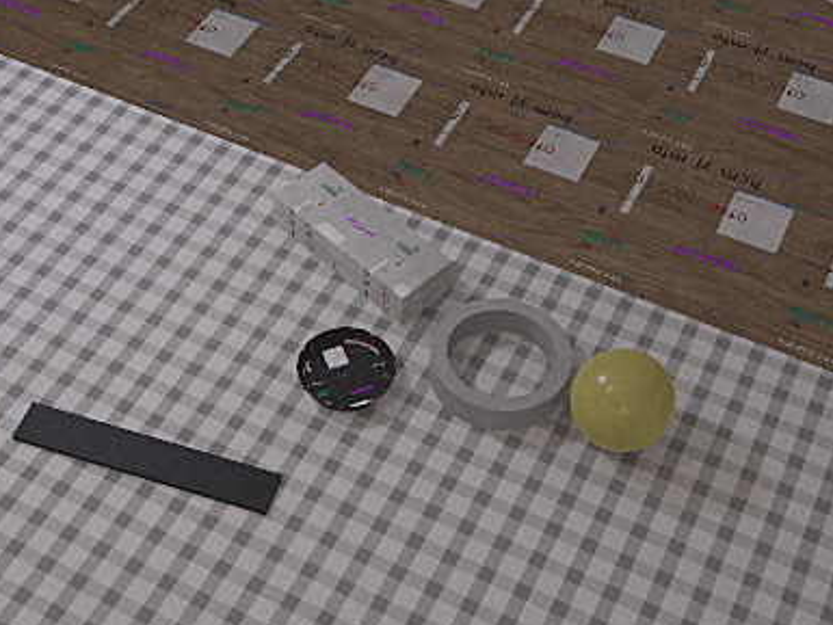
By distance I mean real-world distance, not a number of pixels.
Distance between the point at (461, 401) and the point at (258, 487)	0.148 m
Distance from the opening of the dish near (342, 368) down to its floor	0.011 m
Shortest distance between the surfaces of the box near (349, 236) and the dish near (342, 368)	0.027 m
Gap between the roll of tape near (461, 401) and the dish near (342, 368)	0.024 m
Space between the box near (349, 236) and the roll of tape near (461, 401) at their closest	0.028 m
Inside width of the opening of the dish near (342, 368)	0.067 m
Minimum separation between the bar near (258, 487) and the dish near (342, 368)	0.059 m
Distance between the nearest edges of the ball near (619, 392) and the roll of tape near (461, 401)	0.008 m
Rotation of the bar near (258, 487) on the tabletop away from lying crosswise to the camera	17 degrees
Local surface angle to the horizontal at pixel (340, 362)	0 degrees
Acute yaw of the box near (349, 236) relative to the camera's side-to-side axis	45 degrees
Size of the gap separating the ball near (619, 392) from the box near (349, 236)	0.129 m
